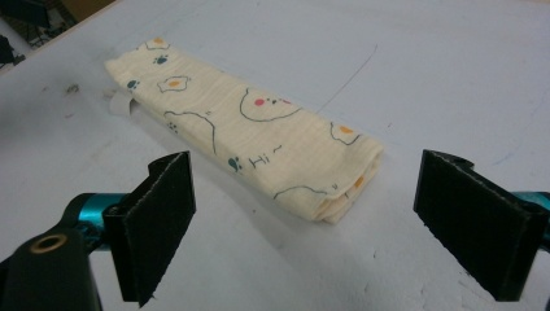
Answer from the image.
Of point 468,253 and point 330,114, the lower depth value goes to point 468,253.
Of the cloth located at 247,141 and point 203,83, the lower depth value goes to the cloth located at 247,141.
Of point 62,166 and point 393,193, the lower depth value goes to point 393,193.
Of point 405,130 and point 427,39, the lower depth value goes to point 405,130.
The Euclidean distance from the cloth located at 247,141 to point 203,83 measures 91 millimeters.
